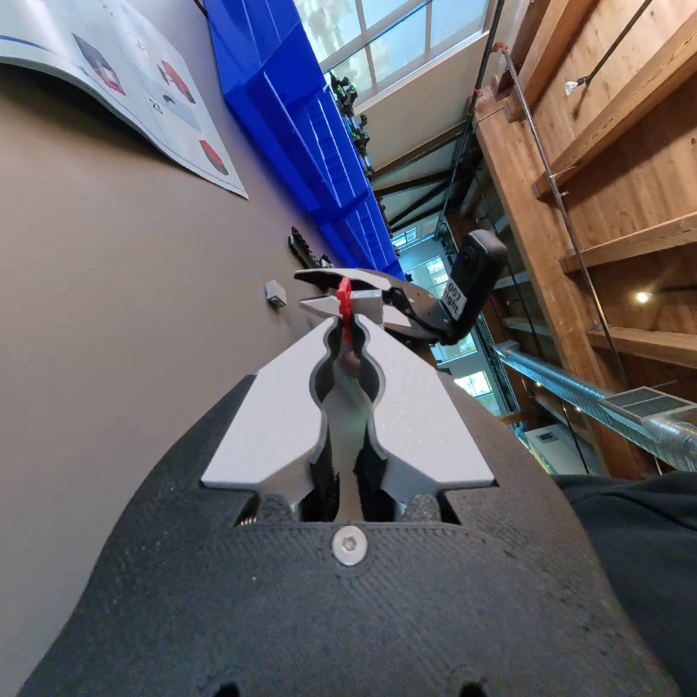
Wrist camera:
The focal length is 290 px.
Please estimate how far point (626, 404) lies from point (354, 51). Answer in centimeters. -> Somewhere around 468.9 centimetres.
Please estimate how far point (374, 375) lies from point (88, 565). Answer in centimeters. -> Somewhere around 9.7 centimetres.
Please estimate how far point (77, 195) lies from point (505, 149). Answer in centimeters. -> Somewhere around 581.4 centimetres.
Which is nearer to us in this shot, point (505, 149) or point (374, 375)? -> Closer: point (374, 375)
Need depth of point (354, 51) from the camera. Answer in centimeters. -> I'd say 306.8 centimetres.
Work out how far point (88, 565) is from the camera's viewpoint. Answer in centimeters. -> The depth is 8.1 centimetres.
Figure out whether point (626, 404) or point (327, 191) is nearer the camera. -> It's point (327, 191).
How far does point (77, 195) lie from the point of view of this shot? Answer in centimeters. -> I'd estimate 11.7 centimetres.
